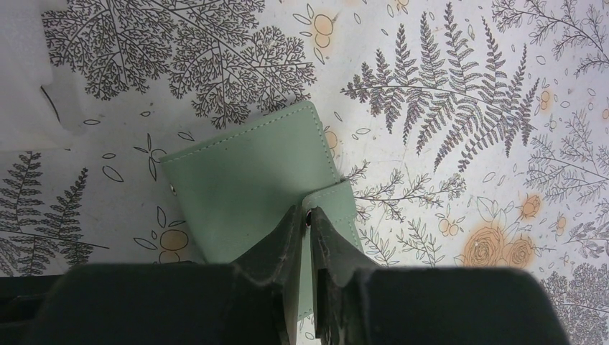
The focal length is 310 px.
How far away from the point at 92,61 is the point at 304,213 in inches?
4.50

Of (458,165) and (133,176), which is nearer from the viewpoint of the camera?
(133,176)

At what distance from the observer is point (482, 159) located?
21.5 centimetres

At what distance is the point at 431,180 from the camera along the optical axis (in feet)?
0.662

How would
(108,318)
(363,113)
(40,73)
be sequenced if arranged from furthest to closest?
(363,113), (40,73), (108,318)

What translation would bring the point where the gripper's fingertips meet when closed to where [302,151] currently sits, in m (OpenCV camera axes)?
(-0.002, -0.030, 0.003)

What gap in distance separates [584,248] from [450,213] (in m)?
0.168

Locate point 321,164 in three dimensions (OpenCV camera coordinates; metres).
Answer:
(0.007, -0.006, 0.158)

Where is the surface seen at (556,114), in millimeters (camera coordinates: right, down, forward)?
(191, -47, 235)

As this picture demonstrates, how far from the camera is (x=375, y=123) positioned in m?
0.181

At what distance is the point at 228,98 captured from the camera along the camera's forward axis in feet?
0.491

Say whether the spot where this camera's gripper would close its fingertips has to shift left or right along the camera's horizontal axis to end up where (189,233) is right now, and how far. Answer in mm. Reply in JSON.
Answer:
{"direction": "left", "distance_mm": 57}

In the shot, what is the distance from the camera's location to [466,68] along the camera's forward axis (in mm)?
198

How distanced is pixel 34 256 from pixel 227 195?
85mm

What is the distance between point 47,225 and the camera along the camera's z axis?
0.432 feet

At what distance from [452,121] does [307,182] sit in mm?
112

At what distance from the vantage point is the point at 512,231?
0.781ft

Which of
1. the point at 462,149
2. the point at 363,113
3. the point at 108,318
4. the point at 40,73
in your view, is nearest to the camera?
the point at 108,318

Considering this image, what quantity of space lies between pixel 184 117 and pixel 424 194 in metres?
0.150

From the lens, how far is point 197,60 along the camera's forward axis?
0.142 m

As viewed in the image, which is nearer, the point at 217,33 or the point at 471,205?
the point at 217,33

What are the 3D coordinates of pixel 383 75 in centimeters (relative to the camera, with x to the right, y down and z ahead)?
(4.4, -5.7, 17.8)

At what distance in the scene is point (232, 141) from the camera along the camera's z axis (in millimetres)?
141

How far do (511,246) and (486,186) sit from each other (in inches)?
2.39

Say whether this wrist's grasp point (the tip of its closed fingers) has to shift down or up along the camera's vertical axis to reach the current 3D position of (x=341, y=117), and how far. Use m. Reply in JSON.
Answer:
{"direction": "up", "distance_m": 0.051}

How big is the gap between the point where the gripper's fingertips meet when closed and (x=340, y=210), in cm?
2.4
